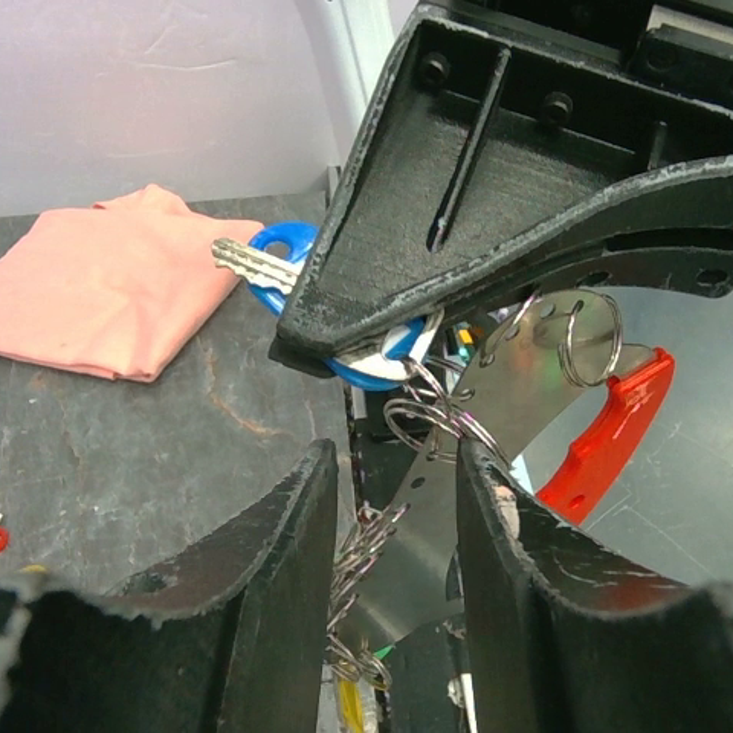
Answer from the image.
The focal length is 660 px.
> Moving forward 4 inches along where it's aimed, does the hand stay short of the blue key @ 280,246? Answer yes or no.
No
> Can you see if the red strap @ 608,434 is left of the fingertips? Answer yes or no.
No
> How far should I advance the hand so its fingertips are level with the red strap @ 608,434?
3.2 centimeters
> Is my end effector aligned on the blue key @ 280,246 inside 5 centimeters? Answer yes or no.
Yes
